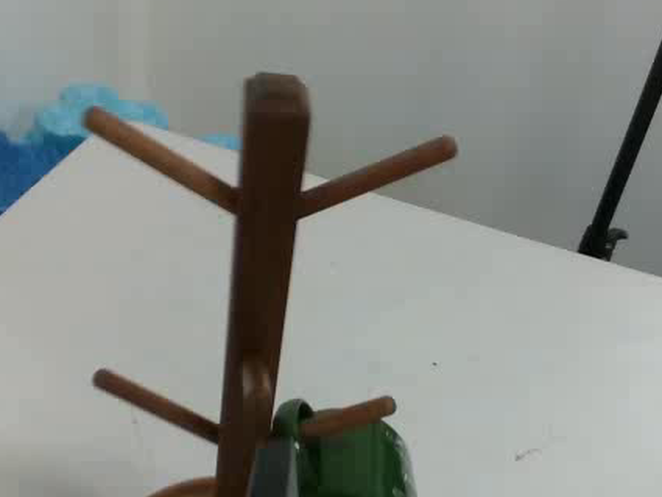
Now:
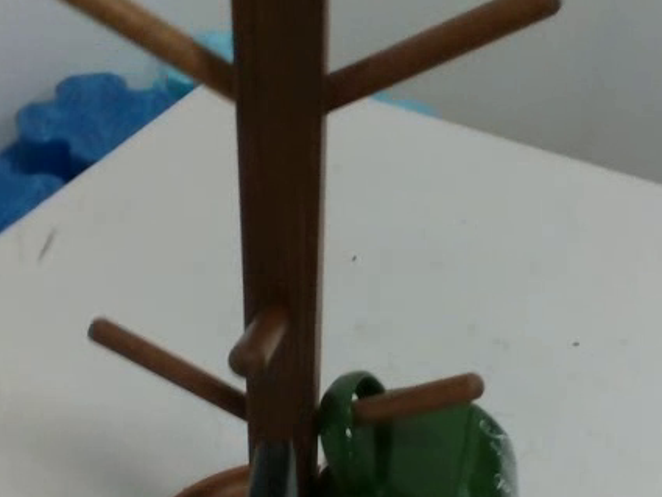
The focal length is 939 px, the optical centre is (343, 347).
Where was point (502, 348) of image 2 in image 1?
[377, 370]
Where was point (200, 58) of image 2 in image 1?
[212, 184]
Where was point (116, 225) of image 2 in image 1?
[26, 276]
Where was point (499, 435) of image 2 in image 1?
[399, 441]
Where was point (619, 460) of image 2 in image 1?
[477, 456]
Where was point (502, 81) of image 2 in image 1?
[342, 127]
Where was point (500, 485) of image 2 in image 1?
[405, 478]
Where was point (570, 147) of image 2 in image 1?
[403, 184]
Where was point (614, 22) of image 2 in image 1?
[437, 79]
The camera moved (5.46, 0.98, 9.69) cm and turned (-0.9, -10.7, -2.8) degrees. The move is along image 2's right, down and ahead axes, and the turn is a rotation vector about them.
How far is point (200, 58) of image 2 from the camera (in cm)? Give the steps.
Match in image 1: (212, 184)
Lens distortion: small
With the camera's turn undone = (212, 184) rotated by (0.9, 10.7, 2.8) degrees = (396, 168)
Parallax in x = 396 − 200 = 196 px
Pixels from centre = 396 − 343 = 53 px
Depth = (focal length × move right − pixels from centre × move ahead) ÷ parallax = (939 × 5.46 − 53 × 9.69) ÷ 196 = (5126.94 − 513.57) ÷ 196 = 4613.37 ÷ 196 = 23.5 cm
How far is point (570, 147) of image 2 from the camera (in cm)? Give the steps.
Match in image 1: (403, 184)
Lens distortion: small
With the camera's turn undone = (403, 184) rotated by (0.9, 10.7, 2.8) degrees = (592, 171)
Parallax in y = 171 − 147 = 24 px
Pixels from centre = 171 − 347 = -176 px
Depth = (focal length × move down − pixels from centre × move ahead) ÷ parallax = (939 × 0.98 − (-176) × 9.69) ÷ 24 = (920.22 − (-1705.44)) ÷ 24 = 2625.66 ÷ 24 = 109.4 cm
